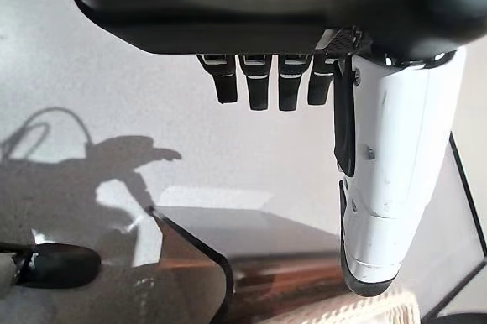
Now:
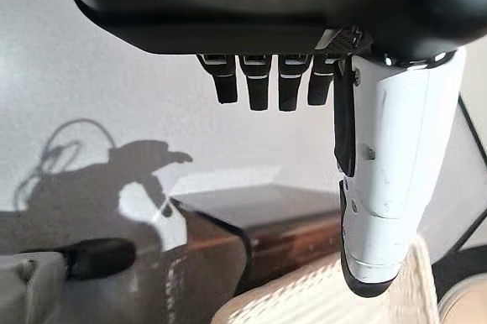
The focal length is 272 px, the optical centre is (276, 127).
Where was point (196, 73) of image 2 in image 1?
[201, 84]
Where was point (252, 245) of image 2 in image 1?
[235, 278]
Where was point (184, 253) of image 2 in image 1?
[153, 273]
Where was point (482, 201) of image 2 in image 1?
[468, 262]
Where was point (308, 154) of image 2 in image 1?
[301, 184]
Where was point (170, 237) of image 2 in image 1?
[141, 252]
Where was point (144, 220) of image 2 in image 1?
[116, 228]
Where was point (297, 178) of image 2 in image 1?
[287, 208]
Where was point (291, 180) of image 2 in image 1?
[280, 210]
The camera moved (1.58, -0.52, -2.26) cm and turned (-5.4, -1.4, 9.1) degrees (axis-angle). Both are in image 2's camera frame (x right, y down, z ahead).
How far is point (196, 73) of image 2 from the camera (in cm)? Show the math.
Match in image 1: (201, 84)
Lens distortion: small
Without the rotation = (201, 84) rotated by (5.4, 1.4, -9.1) degrees = (199, 70)
Parallax in x = 199 − 196 = 3 px, too small to triangulate
Estimated depth ≈ 71.4 cm
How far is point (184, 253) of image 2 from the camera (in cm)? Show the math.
Match in image 1: (153, 273)
Lens distortion: small
Without the rotation = (153, 273) rotated by (5.4, 1.4, -9.1) degrees = (188, 256)
Parallax in x = 188 − 184 = 4 px, too small to triangulate
Estimated depth ≈ 58.9 cm
